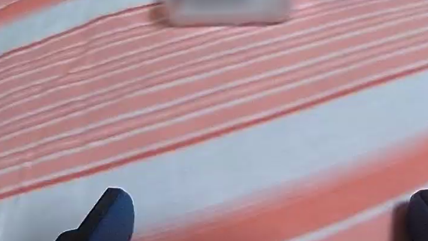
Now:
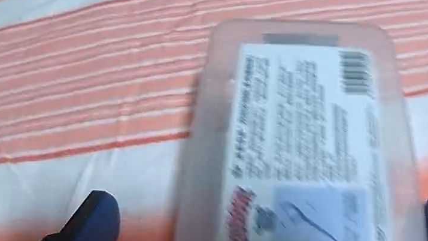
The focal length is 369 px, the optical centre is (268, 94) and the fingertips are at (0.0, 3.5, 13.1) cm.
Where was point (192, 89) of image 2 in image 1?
[83, 129]
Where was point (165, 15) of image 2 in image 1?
[62, 58]
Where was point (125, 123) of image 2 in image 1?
[29, 169]
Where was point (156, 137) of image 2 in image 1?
[55, 179]
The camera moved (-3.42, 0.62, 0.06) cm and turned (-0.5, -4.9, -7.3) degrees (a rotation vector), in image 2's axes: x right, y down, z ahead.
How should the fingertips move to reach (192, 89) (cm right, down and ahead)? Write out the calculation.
In image 1: (83, 129)
Lens distortion: too large to triangulate
Depth ≈ 13.9 cm
Right of the camera = (x − centre x) × depth / focal length = (192 − 268) × 13.9 / 369 = -2.9 cm
Down from the camera = (y − centre y) × depth / focal length = (89 − 94) × 13.9 / 369 = -0.2 cm
Offset = (right, down, depth) − fingertips = (-2.9, -0.2, 13.9) − (0.0, 3.5, 13.1) = (-2.9, -3.7, 0.8) cm
Would closing now pinch that exact spot? no
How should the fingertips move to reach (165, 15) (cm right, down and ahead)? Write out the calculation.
In image 1: (62, 58)
Lens distortion: too large to triangulate
Depth ≈ 16.2 cm
Right of the camera ≈ -4.7 cm
Down from the camera ≈ -3.6 cm
Offset = (right, down, depth) − fingertips = (-4.7, -3.6, 16.2) − (0.0, 3.5, 13.1) = (-4.7, -7.1, 3.1) cm
Would closing now pinch that exact spot? no
